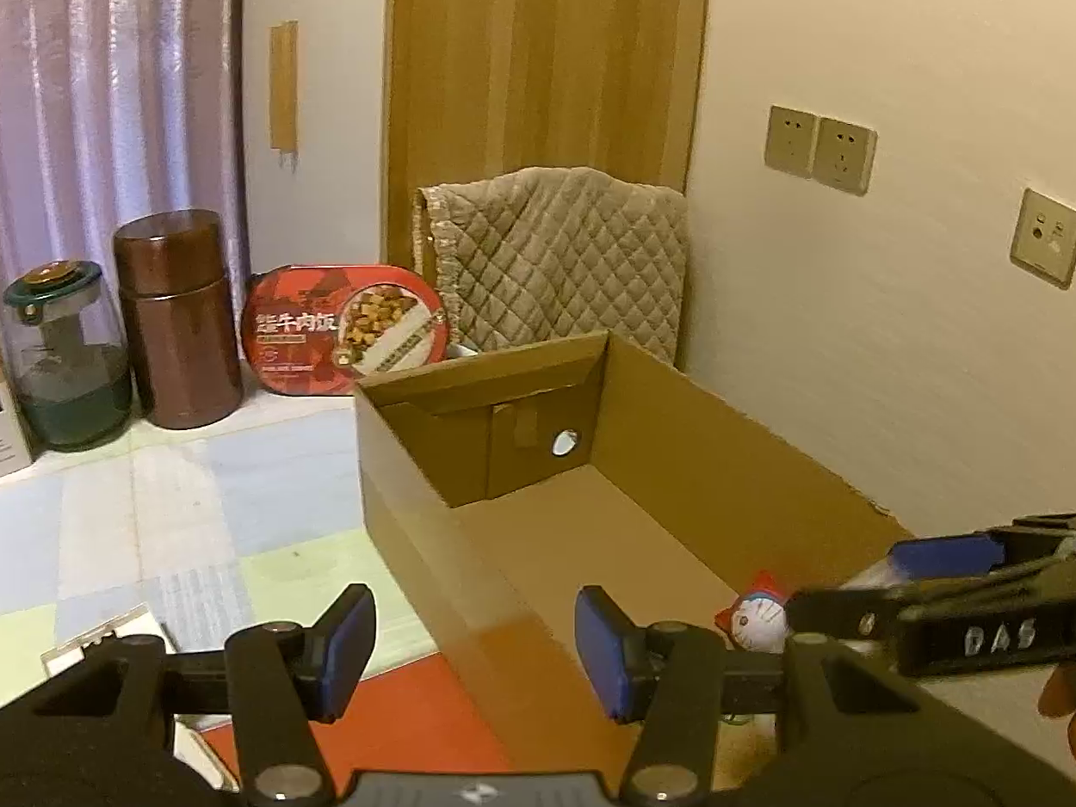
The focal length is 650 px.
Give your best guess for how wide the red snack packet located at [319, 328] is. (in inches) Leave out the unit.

5.0

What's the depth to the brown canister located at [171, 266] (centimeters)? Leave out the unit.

50.5

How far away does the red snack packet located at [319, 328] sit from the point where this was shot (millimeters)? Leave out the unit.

614

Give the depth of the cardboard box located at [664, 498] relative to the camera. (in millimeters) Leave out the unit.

486

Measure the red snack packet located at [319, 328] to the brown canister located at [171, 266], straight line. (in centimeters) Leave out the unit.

16.2

